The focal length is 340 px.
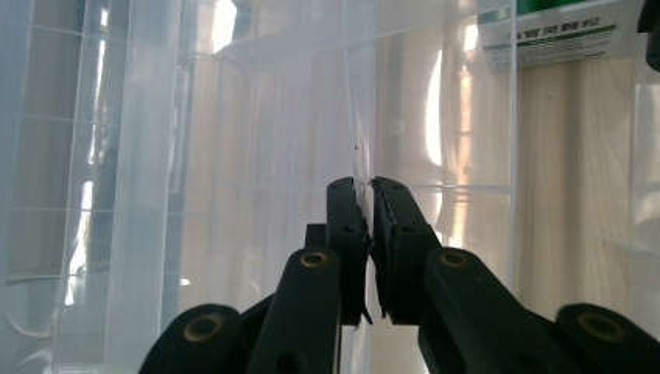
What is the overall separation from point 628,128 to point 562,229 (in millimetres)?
79

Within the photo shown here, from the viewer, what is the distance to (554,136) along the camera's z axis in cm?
25.1

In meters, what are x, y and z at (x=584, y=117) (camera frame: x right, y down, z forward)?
(0.184, -0.049, 0.240)

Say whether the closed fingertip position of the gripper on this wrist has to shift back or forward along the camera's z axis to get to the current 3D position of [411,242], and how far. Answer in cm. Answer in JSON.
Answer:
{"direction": "back", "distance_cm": 3.4}

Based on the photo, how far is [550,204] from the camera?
9.92 inches

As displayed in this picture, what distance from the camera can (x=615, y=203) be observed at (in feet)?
0.746

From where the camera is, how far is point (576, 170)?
0.794ft

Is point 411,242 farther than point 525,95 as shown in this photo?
No

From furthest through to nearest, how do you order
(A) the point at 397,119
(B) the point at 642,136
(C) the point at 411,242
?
(A) the point at 397,119
(B) the point at 642,136
(C) the point at 411,242

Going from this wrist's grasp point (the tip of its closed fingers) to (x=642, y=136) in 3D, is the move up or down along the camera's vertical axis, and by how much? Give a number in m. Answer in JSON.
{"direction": "up", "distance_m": 0.040}

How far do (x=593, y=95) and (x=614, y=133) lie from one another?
0.098 feet

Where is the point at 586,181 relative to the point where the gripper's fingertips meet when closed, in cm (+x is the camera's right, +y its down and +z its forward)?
(17.3, -1.0, 12.6)

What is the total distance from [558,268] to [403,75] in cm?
20.6

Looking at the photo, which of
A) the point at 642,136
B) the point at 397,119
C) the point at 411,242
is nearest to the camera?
the point at 411,242

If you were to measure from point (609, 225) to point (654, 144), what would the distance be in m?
0.058

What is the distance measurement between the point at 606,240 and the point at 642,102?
9.5 centimetres

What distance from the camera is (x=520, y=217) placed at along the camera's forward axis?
264 millimetres

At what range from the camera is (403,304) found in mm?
80

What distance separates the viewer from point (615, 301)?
22.5 centimetres

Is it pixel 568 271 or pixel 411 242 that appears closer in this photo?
pixel 411 242

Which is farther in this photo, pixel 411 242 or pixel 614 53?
pixel 614 53

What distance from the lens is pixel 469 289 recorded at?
0.063 metres

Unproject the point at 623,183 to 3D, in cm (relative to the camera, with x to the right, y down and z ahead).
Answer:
(19.9, -0.2, 22.5)

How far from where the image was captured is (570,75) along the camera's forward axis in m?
0.247

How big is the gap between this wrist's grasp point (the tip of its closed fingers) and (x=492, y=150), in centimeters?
20.2

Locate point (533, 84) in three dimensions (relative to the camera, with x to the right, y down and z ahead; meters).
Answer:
(0.160, -0.079, 0.262)

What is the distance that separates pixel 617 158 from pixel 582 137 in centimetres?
2.4
